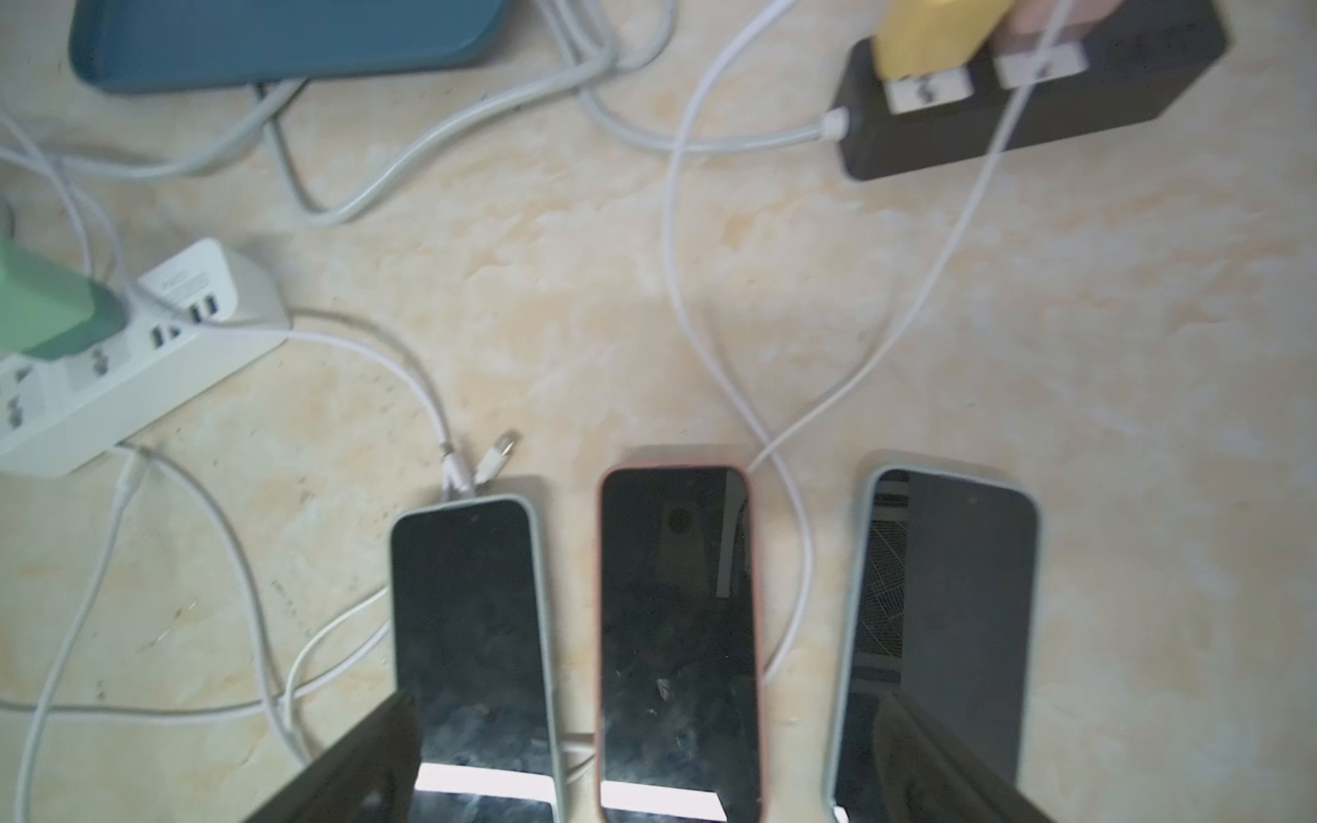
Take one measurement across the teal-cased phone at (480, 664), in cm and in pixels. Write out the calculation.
Actual span ≈ 7.4 cm
Opposite edges: (395, 674), (551, 656)
Apparent span = √((551 - 395)² + (674 - 656)²) = 157 px
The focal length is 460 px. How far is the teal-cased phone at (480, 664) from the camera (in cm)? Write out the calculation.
Distance = focal length · actual span / apparent span = 460 · 7.4 / 157 = 21.7 cm
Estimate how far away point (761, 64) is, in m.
0.249
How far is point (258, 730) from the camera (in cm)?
22.9
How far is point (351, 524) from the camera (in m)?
0.240
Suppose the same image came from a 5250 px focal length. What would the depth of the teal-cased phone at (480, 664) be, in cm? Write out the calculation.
Distance = focal length · actual span / apparent span = 5250 · 7.4 / 157 = 247.5 cm
